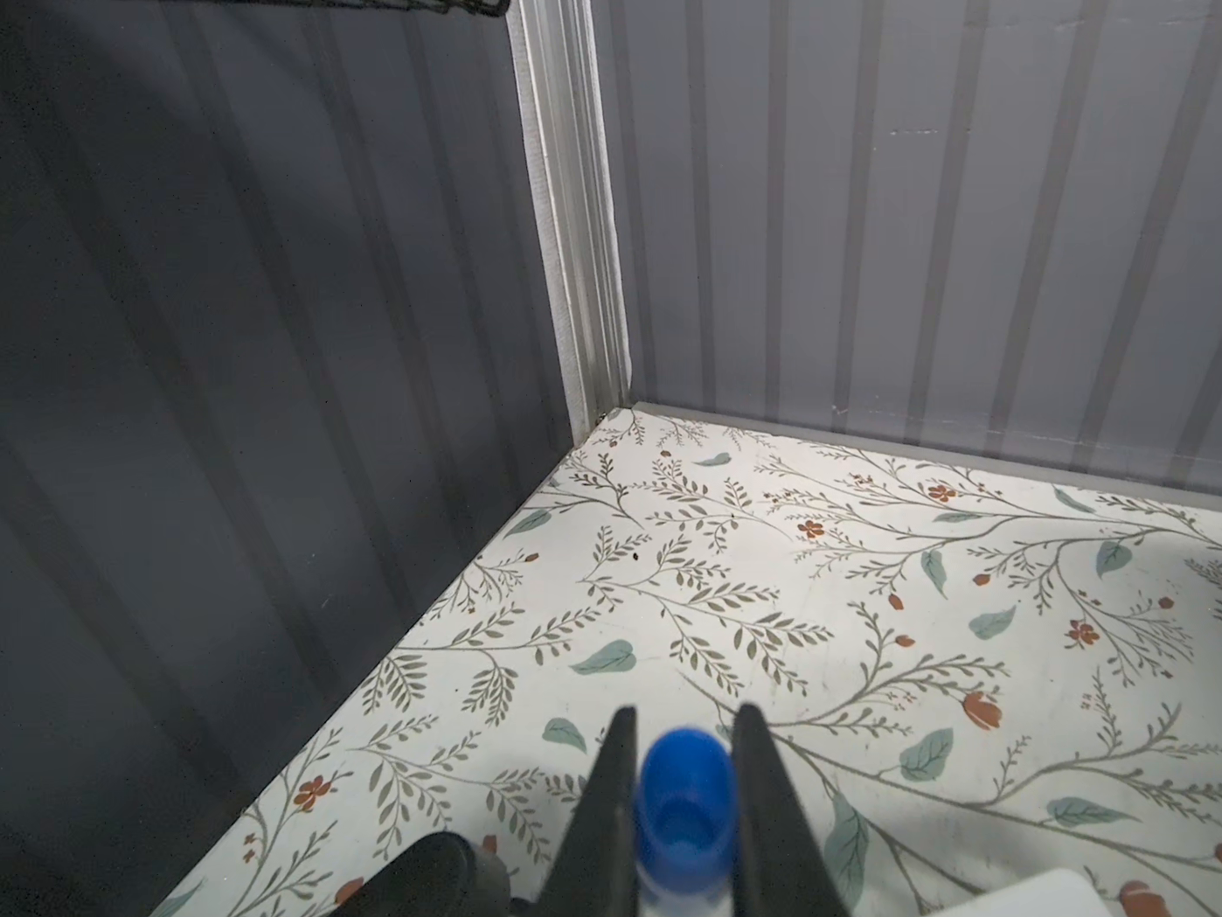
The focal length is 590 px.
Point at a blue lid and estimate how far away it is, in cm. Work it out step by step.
Location: (686, 786)
Endpoints: (635, 813), (736, 808)
Apparent span = sqrt((736 - 635)**2 + (813 - 808)**2) = 101 px
Real span ~ 1.2 cm
Depth = focal length * real span / apparent span = 590 * 1.2 / 101 = 7.0 cm
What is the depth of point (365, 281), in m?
0.32
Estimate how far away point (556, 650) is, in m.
0.30
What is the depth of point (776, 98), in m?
0.39
